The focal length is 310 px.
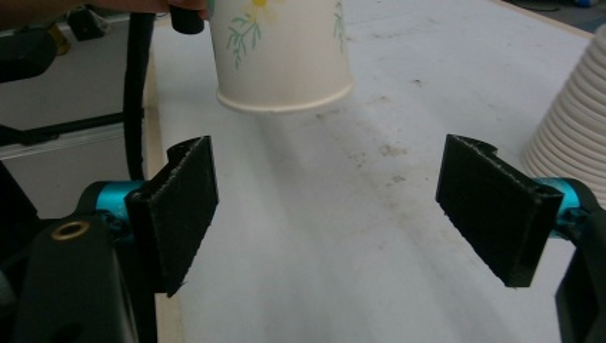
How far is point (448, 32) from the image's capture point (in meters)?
0.41

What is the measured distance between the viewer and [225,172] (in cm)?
24.2

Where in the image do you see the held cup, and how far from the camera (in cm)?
[283,55], 12.6 cm

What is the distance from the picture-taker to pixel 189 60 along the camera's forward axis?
380 mm

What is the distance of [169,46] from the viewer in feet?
1.36

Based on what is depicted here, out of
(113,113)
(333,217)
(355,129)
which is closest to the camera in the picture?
(333,217)

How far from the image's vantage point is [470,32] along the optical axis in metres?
0.41

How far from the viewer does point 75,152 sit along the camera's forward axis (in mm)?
1197

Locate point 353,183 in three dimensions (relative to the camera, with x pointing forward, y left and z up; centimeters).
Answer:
(22.8, -3.7, -0.9)

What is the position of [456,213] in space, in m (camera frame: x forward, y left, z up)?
(0.097, -0.048, -0.013)

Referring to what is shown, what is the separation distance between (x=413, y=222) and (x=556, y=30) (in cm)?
38.4

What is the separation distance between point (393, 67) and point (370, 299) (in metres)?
0.27

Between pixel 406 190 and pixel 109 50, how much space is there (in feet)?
6.95

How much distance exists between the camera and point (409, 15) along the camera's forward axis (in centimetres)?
45.4

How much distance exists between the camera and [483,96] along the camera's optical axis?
0.988ft

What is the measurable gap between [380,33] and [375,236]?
0.32 m

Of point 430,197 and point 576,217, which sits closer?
point 576,217

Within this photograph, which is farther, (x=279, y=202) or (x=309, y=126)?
(x=309, y=126)
